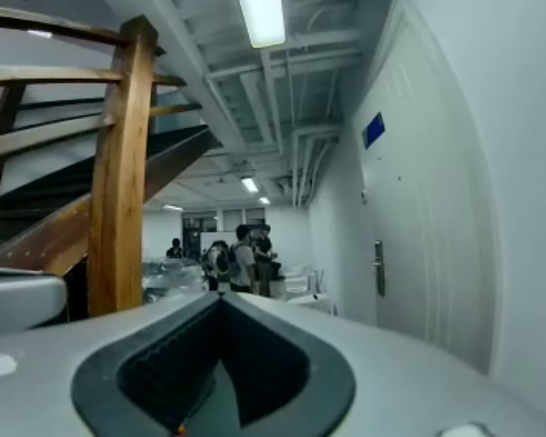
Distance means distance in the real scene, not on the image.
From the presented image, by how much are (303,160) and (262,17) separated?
2198mm

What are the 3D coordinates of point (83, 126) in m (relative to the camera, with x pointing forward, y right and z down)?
(0.534, -0.588, -0.277)

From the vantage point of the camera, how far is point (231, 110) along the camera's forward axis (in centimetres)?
207.2

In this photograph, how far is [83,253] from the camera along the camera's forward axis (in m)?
0.641

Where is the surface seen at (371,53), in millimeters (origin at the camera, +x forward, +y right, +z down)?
(1106, 603, -900)

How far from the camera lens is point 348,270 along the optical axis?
253.5 centimetres

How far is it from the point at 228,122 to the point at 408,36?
1.612m

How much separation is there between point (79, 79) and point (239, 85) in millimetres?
1505

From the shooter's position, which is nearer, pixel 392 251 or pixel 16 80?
pixel 16 80

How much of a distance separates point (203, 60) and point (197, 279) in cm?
155.2

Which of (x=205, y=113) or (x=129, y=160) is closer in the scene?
(x=129, y=160)

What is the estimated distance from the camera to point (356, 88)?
4.956 feet

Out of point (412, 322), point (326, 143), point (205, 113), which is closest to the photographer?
point (412, 322)

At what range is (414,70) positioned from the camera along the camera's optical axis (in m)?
0.774

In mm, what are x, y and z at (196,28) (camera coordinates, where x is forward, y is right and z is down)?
(1094, -434, -1184)

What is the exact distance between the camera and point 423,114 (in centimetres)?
81.2

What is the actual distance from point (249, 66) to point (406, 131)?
99.7 centimetres

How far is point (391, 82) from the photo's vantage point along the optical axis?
3.184 feet

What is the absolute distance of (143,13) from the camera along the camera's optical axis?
0.723 m

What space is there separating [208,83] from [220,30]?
0.376 metres

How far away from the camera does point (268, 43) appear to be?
3.265ft

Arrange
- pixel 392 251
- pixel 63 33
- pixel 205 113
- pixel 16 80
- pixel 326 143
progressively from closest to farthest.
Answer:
pixel 16 80 → pixel 63 33 → pixel 392 251 → pixel 205 113 → pixel 326 143

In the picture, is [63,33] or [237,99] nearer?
[63,33]
